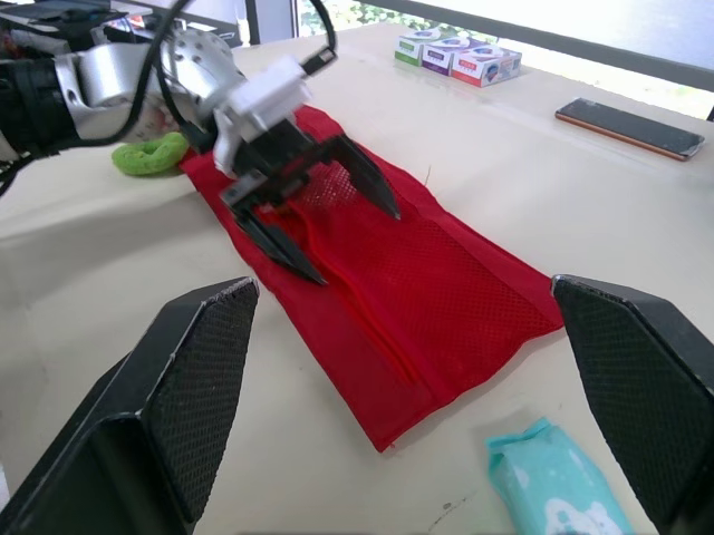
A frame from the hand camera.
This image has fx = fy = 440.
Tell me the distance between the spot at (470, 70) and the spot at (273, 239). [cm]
44.3 centimeters.
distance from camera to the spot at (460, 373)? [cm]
25.6 centimeters.
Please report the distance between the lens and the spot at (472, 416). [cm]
23.7 centimeters.
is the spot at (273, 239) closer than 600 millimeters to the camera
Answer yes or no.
Yes.
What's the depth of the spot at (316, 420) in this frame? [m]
0.235 meters.
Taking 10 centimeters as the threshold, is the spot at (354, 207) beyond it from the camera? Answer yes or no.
Yes.
